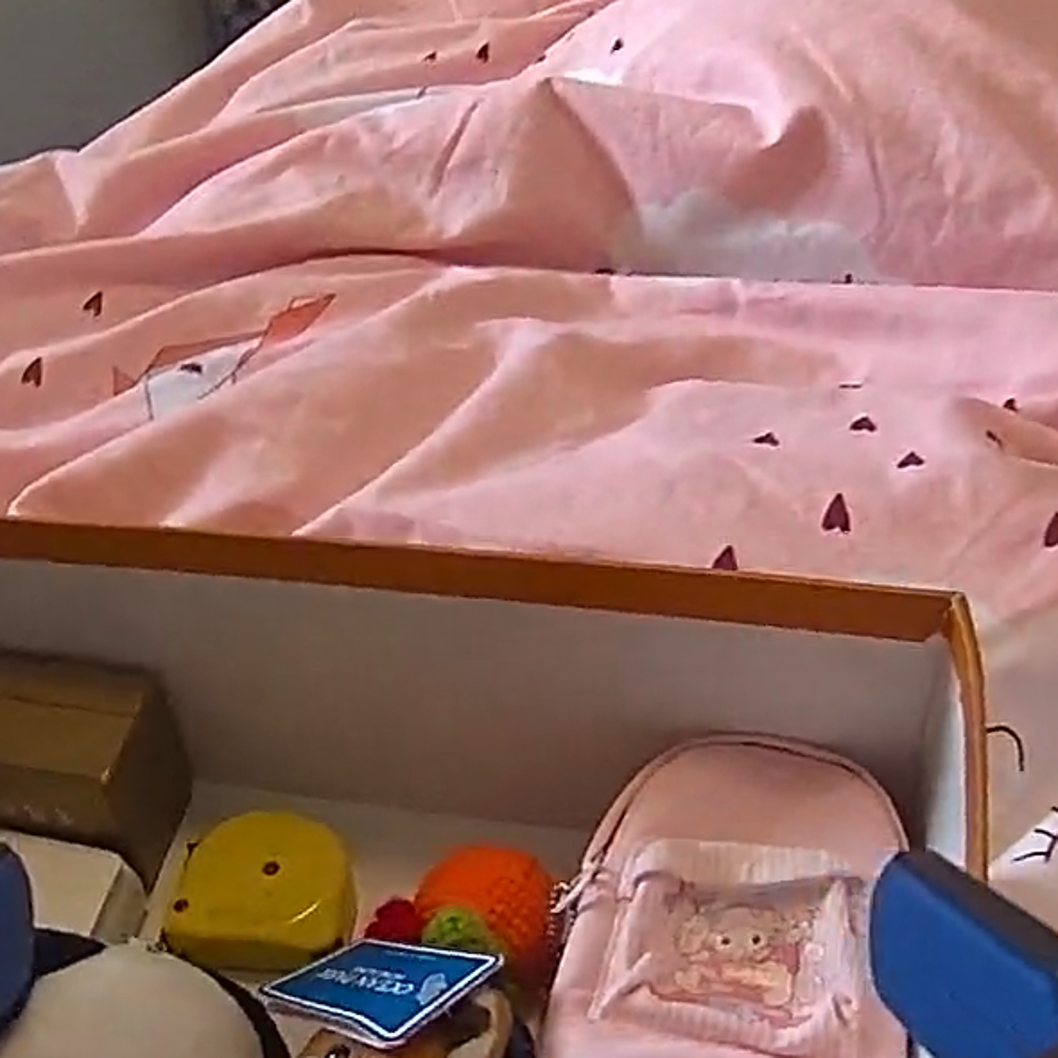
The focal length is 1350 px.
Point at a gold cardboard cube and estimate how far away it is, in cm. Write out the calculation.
Pixel: (69, 750)
Endpoints: (38, 837), (102, 664)
Size in the image = √((102 − 38)² + (837 − 664)²) = 184 px
Actual size ≈ 5.7 cm
Depth = focal length × actual size / size in the image = 1350 × 5.7 / 184 = 41.8 cm
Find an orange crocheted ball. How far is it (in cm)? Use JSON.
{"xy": [490, 884], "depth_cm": 35.5}
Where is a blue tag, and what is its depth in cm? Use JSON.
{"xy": [384, 990], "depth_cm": 31.0}
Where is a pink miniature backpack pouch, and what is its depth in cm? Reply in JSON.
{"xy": [723, 947], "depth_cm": 31.0}
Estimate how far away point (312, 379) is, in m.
0.554
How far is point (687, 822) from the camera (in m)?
0.336
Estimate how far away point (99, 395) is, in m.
0.616
